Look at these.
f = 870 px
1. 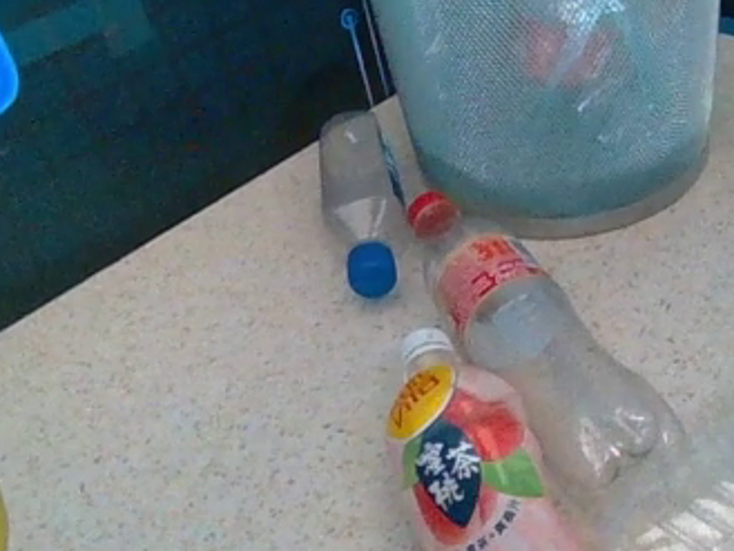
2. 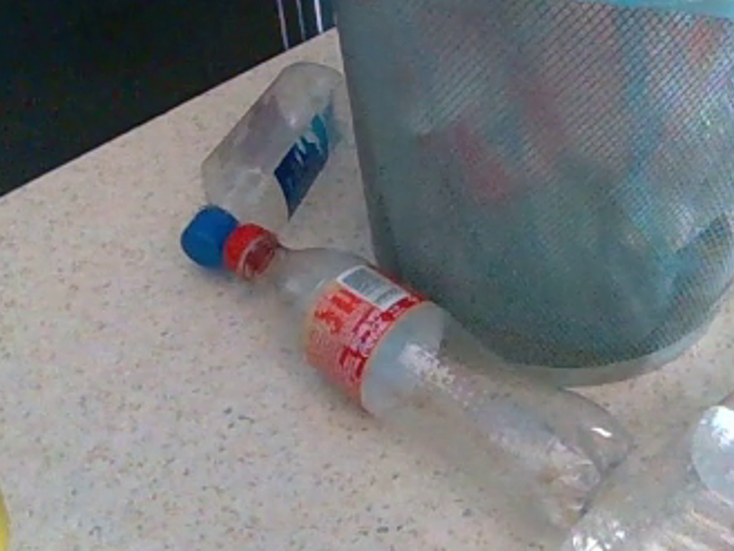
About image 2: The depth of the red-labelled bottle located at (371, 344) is 42 centimeters.
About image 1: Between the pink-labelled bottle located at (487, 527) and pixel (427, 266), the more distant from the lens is pixel (427, 266).
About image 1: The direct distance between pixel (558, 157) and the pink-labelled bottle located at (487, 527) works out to 26 centimeters.
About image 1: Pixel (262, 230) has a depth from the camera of 65 centimeters.
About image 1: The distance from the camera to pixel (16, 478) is 52 centimeters.
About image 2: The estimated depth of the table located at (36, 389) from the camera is 48 centimeters.
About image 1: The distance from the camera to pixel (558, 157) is 53 centimeters.
